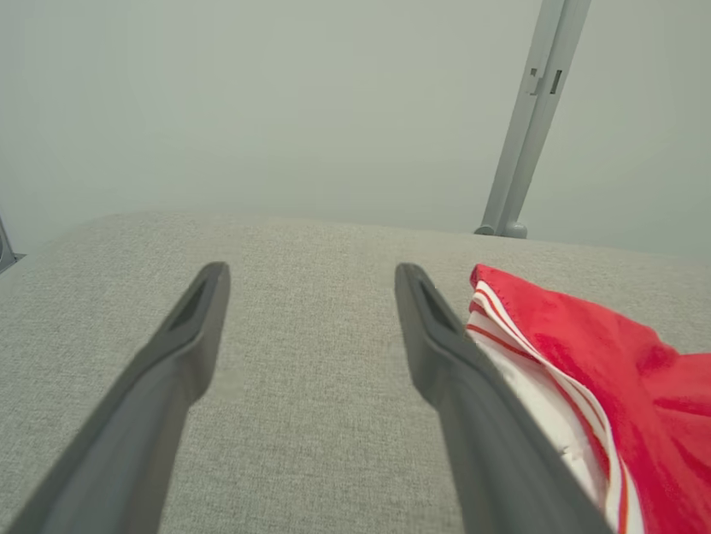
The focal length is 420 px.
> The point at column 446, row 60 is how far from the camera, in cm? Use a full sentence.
The point at column 446, row 60 lies at roughly 64.2 cm from the camera.
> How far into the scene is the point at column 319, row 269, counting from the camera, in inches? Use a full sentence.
The distance from the camera to the point at column 319, row 269 is 14.2 in.
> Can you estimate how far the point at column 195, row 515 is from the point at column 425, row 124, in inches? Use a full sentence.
The point at column 195, row 515 lies at a distance from the point at column 425, row 124 of about 25.2 in.
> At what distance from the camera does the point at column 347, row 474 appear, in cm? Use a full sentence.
Measured from the camera, the point at column 347, row 474 is 21.2 cm away.
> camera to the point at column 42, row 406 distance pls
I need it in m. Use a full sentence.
The range from the camera to the point at column 42, row 406 is 0.220 m.
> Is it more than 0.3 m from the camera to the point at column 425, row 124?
yes
